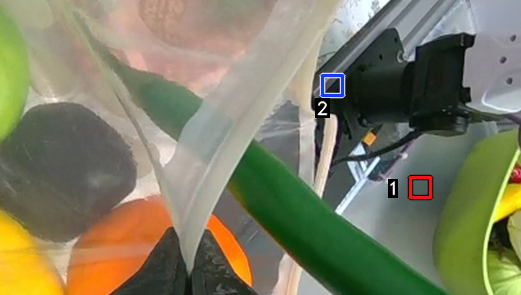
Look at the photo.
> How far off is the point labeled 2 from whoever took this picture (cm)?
59
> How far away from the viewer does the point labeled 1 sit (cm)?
73
